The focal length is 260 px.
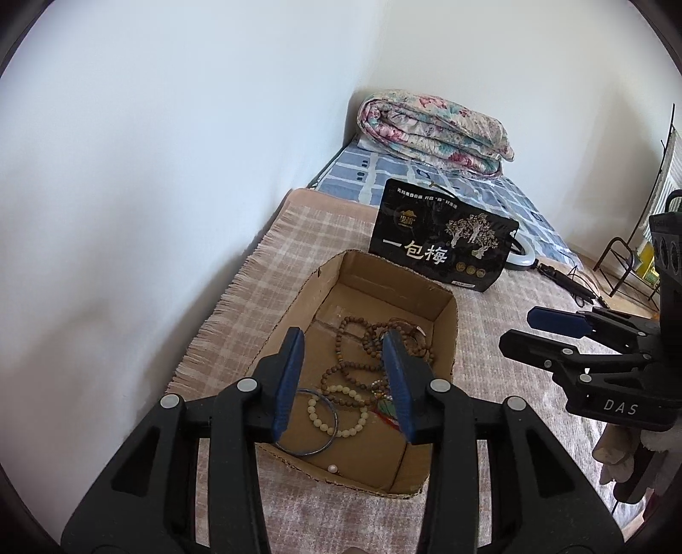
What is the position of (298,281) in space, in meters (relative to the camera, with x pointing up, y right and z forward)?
(-0.019, -0.064, 0.383)

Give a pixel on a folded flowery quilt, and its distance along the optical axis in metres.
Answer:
[435, 132], 0.996 metres

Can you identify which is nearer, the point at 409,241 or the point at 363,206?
the point at 409,241

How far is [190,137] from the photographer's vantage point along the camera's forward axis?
8.16 inches

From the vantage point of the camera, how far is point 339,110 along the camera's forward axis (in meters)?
0.835

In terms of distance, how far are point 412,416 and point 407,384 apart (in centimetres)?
1.3

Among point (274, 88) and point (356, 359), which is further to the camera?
point (274, 88)

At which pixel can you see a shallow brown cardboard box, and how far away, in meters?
(443, 328), 0.310 meters

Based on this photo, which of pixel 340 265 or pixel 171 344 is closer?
pixel 171 344

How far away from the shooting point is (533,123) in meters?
1.159

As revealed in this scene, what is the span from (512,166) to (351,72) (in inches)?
49.05

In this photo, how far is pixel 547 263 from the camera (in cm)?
57.8

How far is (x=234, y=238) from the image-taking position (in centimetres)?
37.2

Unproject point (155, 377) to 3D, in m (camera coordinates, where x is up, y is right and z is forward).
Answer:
(-0.123, -0.211, 0.223)

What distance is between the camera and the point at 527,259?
51.3 centimetres

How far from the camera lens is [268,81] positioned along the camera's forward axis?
307 millimetres

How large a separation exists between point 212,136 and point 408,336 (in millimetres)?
344

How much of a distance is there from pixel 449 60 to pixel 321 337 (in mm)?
1642

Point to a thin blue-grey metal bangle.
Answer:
[318, 448]

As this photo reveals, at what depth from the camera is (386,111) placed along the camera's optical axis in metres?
0.982

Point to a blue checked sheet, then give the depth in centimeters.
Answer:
(512, 192), 115.3 centimeters
